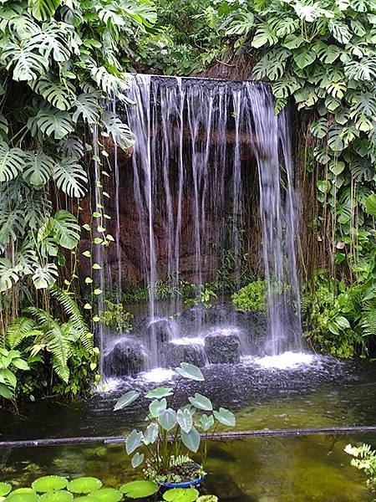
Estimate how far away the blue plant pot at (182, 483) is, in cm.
270.3
